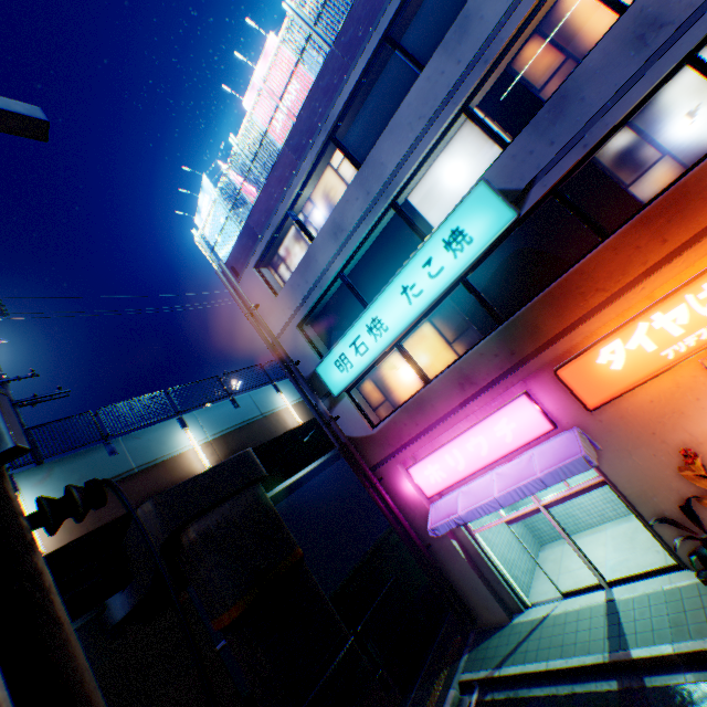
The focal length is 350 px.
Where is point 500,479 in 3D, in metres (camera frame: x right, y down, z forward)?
(3.98, 3.41, 9.54)

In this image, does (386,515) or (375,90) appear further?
(386,515)

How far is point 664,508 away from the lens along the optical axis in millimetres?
7902

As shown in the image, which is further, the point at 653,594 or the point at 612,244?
the point at 653,594

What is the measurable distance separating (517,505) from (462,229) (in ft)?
33.3

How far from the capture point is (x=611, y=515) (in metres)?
11.3

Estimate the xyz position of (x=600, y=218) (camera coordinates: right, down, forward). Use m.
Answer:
(5.49, -3.01, 7.86)

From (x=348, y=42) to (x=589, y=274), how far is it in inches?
350

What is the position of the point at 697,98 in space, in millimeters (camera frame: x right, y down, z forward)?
(6487, -4800, 6664)

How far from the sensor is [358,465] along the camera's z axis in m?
12.5

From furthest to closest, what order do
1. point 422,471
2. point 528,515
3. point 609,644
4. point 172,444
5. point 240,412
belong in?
1. point 240,412
2. point 172,444
3. point 422,471
4. point 528,515
5. point 609,644

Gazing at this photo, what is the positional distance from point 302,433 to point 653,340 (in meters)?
17.1

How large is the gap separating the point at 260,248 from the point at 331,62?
6.10 m

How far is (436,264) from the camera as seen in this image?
370 inches

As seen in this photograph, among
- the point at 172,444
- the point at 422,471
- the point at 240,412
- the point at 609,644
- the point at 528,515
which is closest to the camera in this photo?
the point at 609,644

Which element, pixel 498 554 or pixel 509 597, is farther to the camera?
pixel 498 554

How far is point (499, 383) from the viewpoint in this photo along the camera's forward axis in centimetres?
916

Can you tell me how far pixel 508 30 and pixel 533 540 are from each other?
14914 mm

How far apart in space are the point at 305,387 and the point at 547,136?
32.1 ft

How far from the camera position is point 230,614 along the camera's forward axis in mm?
10672

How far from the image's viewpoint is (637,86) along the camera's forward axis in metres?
6.64

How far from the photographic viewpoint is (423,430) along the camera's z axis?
10727 mm

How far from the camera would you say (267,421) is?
16625 mm
